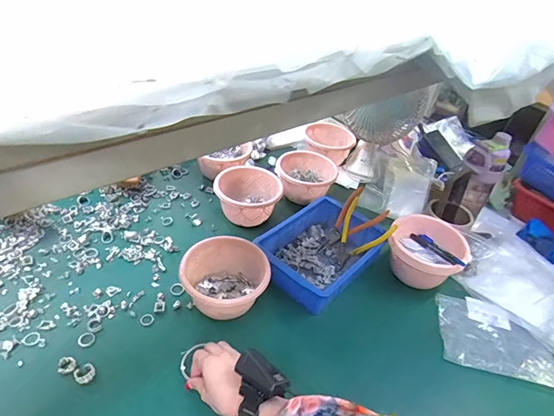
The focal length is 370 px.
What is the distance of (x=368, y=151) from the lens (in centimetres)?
109.7

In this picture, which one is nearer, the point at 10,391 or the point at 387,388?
the point at 10,391

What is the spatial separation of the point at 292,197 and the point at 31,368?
2.072 feet

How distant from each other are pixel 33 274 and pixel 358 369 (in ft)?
2.012

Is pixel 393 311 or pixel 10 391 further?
pixel 393 311

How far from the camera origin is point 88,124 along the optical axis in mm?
160

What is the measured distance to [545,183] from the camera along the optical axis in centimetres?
94.3

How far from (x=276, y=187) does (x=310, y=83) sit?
2.244 feet

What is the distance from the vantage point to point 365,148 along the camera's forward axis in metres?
1.113

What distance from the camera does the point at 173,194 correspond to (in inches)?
36.37

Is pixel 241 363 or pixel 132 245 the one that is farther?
pixel 132 245

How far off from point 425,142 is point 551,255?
447 mm

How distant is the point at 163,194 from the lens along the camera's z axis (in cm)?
92.2

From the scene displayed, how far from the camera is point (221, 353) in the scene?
1.760 feet

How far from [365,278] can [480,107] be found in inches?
19.45

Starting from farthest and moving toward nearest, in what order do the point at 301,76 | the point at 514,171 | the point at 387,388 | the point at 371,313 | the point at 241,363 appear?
the point at 514,171 > the point at 371,313 > the point at 387,388 > the point at 241,363 > the point at 301,76

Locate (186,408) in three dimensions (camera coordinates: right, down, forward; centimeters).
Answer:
(-12.9, 28.6, 53.3)

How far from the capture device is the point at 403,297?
30.26 inches

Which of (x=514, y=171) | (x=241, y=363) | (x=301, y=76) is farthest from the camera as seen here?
(x=514, y=171)

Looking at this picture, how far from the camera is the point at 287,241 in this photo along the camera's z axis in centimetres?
82.8

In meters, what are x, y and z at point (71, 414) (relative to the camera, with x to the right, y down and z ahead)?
(-0.282, 0.283, 0.514)

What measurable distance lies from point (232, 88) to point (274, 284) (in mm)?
567

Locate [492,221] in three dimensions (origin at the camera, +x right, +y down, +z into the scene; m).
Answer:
(0.574, 0.037, 0.999)
